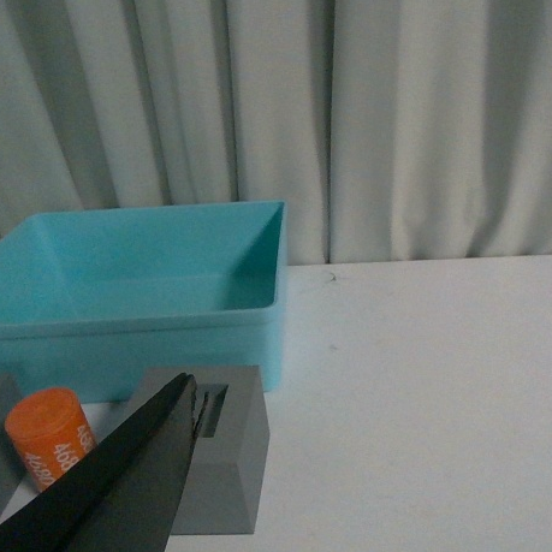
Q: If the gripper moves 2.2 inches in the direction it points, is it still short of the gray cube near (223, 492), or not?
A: Yes.
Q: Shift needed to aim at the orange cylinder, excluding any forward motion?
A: Left 7.9 inches, down 7.4 inches.
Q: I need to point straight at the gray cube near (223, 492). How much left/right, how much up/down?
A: Left 3.1 inches, down 8.3 inches.
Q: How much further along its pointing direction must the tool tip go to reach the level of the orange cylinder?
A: 5.9 inches.
